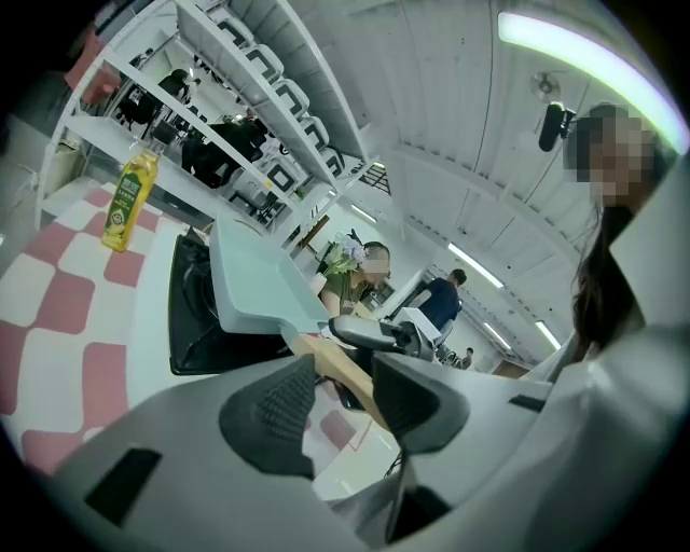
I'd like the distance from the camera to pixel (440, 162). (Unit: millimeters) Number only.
1745
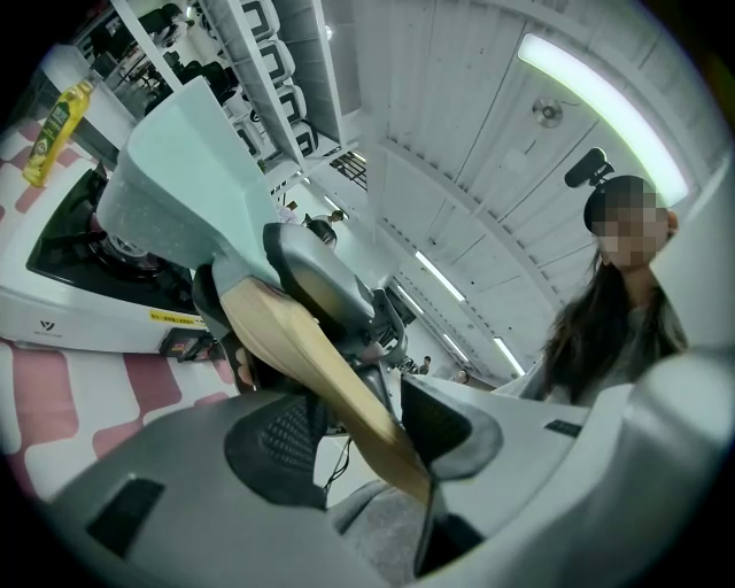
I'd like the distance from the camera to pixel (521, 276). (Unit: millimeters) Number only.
1880
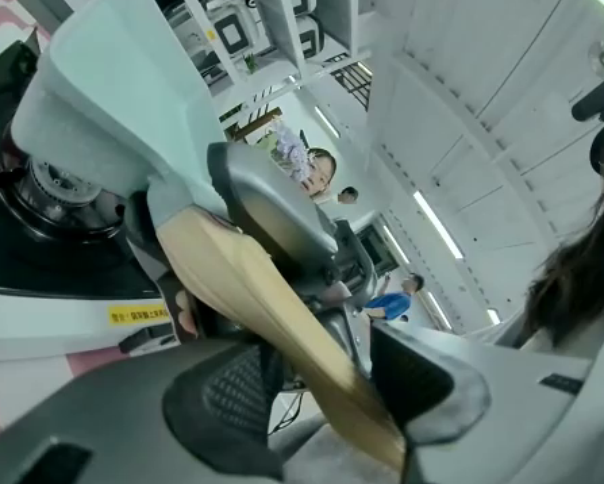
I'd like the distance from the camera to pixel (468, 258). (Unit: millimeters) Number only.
2835
